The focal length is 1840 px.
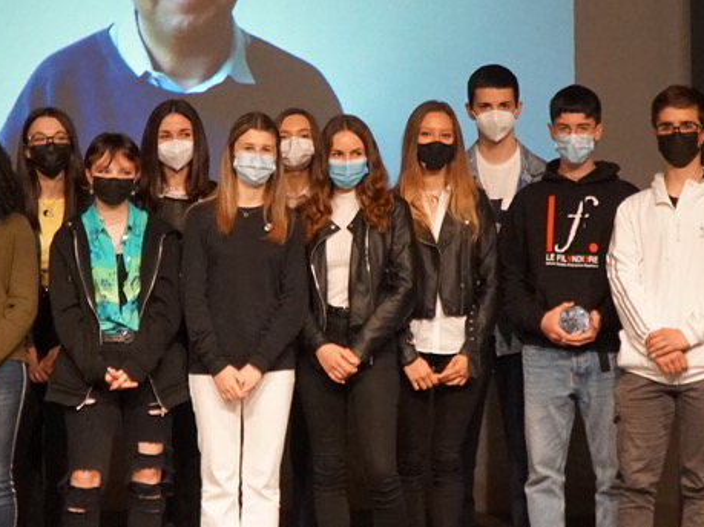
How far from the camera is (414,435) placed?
5811mm

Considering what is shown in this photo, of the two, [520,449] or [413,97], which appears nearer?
[520,449]

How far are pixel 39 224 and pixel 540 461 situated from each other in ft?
5.85

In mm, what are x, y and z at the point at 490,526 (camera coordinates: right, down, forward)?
(581, 1111, 7805)

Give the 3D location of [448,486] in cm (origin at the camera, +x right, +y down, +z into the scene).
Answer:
(30, 71, 583)

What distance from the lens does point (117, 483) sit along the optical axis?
7690 millimetres

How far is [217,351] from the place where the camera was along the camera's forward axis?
5624 millimetres

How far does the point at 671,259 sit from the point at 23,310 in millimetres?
1996

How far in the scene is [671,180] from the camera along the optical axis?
5.77m

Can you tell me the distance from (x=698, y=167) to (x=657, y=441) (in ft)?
2.82

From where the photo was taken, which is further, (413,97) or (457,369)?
(413,97)

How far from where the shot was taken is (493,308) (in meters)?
5.87

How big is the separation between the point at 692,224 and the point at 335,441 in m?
1.29

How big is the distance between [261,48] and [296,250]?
6.12 ft

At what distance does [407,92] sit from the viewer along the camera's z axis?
7.41m

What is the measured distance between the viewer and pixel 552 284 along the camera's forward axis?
5.84 metres

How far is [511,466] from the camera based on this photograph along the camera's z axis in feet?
20.1

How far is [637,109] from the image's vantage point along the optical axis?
7503mm

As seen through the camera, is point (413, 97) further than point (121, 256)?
Yes

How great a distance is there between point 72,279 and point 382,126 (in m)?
2.09

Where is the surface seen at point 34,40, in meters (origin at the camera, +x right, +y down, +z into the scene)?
(-1.26, -0.89, 7.28)
